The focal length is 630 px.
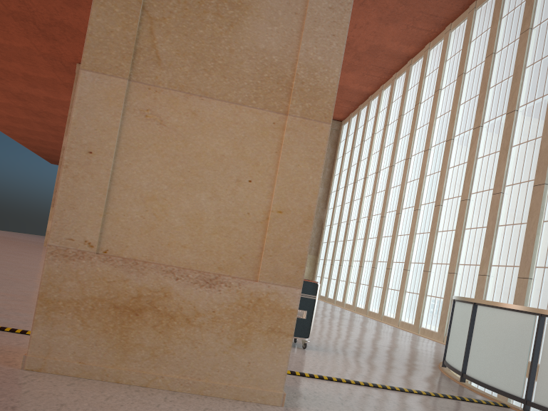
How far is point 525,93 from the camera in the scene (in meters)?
26.1

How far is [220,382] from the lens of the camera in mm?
7462

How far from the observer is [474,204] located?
28797 millimetres

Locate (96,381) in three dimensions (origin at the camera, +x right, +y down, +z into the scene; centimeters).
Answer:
(-205, 203, 720)

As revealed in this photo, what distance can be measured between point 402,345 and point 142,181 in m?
13.7

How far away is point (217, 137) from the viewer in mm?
7721

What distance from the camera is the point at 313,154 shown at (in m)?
7.82

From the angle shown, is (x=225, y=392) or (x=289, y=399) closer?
(x=225, y=392)

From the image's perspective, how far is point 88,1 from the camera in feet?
146

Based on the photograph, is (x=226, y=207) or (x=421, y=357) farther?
(x=421, y=357)

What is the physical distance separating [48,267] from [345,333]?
563 inches

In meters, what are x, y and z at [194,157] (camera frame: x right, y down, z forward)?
(-0.94, -0.57, 7.67)

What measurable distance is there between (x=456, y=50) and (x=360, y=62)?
11.4m

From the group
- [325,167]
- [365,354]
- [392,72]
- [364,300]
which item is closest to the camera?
[365,354]

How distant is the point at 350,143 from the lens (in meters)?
58.4

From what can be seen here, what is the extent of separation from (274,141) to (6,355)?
13.9ft

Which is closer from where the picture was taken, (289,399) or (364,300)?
(289,399)

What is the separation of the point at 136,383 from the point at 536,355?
6764mm

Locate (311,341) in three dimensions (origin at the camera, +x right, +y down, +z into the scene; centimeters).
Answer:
(94, 344, 1571)

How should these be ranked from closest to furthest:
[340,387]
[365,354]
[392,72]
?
[340,387], [365,354], [392,72]

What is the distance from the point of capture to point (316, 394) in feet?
28.4

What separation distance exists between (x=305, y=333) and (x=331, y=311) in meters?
18.8

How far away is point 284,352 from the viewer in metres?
7.59
